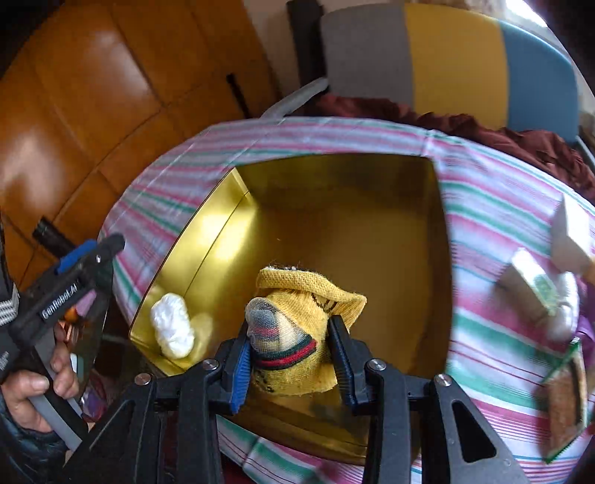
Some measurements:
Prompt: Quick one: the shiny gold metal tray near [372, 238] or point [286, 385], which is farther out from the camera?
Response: shiny gold metal tray near [372, 238]

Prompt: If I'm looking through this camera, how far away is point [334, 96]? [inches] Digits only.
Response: 18.2

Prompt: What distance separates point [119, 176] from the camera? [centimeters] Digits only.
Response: 65.0

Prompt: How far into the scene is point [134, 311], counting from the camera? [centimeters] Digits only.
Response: 27.9

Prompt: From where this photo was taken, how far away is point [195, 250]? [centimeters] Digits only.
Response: 27.4

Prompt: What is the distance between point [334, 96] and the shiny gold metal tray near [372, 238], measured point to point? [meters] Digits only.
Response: 0.452

